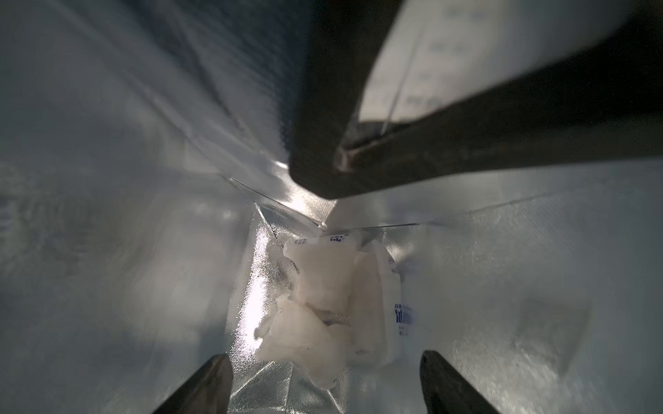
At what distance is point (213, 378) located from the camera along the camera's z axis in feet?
0.26

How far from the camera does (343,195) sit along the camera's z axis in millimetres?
59

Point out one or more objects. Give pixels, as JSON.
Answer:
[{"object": "ice pack", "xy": [323, 304]}]
